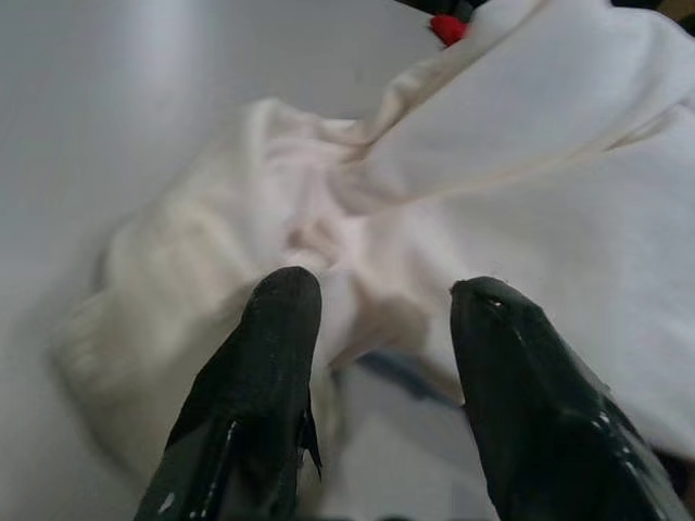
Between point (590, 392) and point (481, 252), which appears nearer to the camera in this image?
point (590, 392)

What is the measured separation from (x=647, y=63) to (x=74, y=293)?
18.9 centimetres

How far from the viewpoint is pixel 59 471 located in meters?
0.091

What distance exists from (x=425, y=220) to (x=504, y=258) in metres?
0.027

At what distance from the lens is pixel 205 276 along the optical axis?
11.4cm

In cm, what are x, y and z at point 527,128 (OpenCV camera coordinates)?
(5.6, -4.2, 14.1)

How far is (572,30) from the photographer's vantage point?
0.146m

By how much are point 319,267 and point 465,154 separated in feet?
0.199

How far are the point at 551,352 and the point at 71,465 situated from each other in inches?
3.82

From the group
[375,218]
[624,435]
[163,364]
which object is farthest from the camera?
[375,218]

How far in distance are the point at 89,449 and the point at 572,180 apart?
143 mm

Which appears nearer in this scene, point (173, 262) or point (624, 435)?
point (624, 435)

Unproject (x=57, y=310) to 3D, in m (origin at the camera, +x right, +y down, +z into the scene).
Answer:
(-0.074, 0.012, 0.111)

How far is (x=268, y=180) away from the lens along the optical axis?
0.138 meters

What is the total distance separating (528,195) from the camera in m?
0.133

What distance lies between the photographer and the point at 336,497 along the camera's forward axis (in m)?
0.107

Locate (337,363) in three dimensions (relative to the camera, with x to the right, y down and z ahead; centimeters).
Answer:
(-0.4, 2.9, 12.7)

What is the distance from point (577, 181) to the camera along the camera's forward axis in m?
0.130

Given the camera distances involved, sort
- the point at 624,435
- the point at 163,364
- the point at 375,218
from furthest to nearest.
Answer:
the point at 375,218 > the point at 163,364 > the point at 624,435

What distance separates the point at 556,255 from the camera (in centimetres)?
12.4

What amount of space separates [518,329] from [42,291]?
114 millimetres

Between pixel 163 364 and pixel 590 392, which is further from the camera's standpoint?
pixel 163 364

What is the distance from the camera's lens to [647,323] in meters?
0.113
